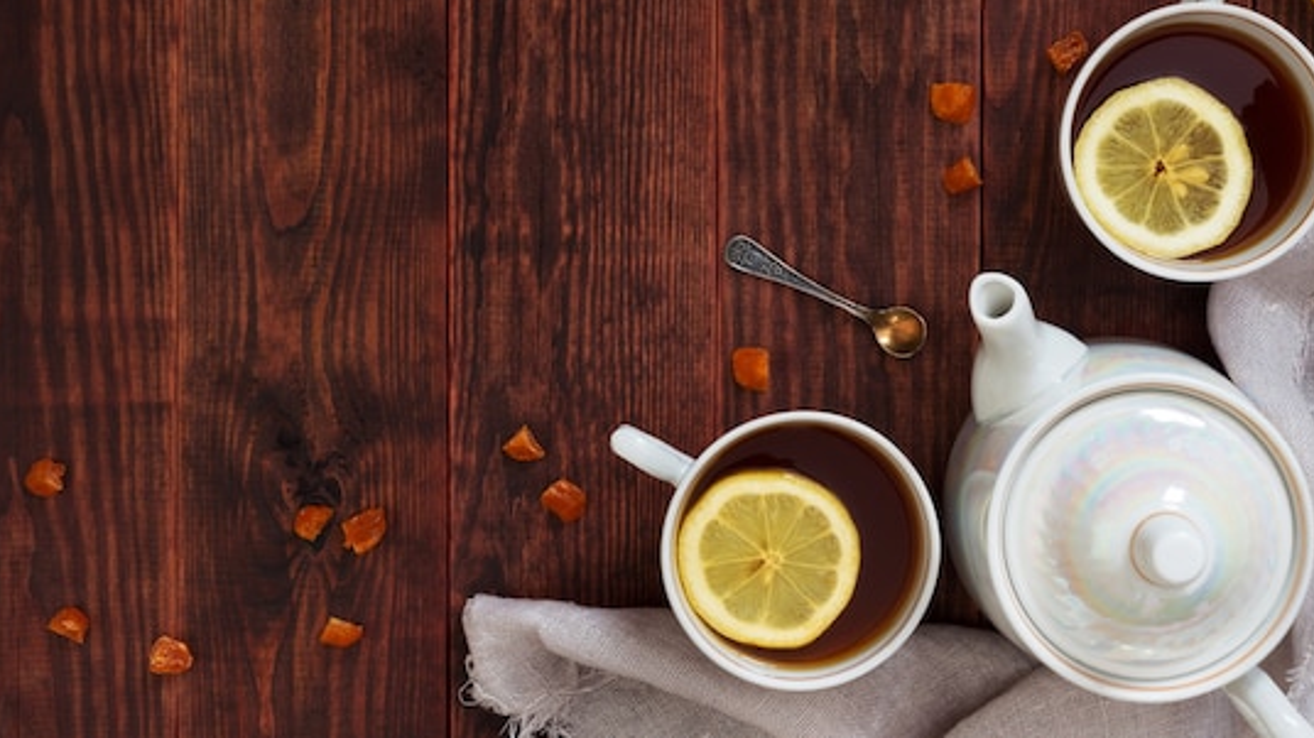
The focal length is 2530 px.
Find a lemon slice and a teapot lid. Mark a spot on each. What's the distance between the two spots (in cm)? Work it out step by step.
Lemon slice: pixel (1165, 167), depth ≈ 80.3 cm
Teapot lid: pixel (1153, 543), depth ≈ 73.4 cm
Difference across the image ≈ 11.2 cm
Depth difference = 80.3 − 73.4 = 6.9 cm
Total distance = √(difference across the image² + depth difference²) = √(11.2² + 6.9²) = 13.2 cm
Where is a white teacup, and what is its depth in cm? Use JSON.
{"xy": [1246, 89], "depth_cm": 81.0}
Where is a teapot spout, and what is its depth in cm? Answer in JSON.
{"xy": [1016, 351], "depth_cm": 75.9}
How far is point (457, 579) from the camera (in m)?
0.840
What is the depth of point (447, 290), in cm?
84.1
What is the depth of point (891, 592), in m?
0.805
